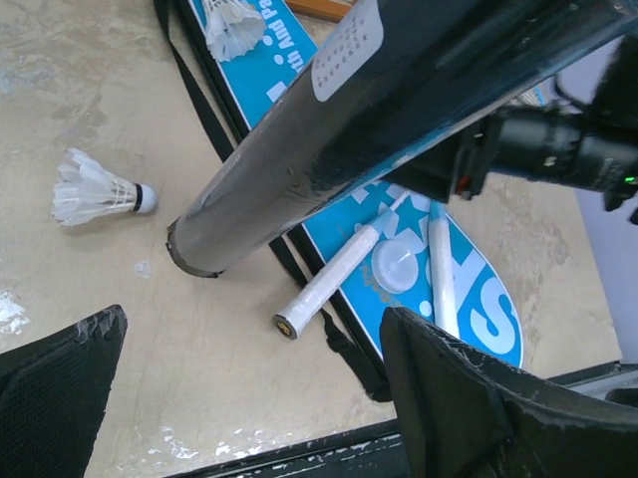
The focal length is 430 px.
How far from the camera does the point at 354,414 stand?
0.459 m

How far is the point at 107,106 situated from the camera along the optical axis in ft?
1.324

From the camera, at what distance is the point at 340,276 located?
45.4cm

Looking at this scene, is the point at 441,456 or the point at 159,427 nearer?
the point at 441,456

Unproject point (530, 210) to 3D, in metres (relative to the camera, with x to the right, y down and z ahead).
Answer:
(0.346, -0.046, 0.731)

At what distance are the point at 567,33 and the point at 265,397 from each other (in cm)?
37.8

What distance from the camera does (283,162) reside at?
8.53 inches

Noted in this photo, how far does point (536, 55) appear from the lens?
13.2cm

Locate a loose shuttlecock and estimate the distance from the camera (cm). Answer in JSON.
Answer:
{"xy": [89, 189], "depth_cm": 32.6}

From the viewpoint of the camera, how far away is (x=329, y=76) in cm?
17.1

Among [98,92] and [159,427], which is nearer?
[159,427]

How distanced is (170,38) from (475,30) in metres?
0.408

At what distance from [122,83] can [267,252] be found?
227 millimetres

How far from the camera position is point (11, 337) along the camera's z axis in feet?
1.035

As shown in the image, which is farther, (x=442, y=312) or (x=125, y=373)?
(x=442, y=312)

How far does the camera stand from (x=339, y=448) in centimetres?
43.8

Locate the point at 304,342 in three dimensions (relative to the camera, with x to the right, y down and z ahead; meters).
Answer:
(-0.016, 0.108, 0.450)

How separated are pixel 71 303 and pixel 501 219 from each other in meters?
0.602
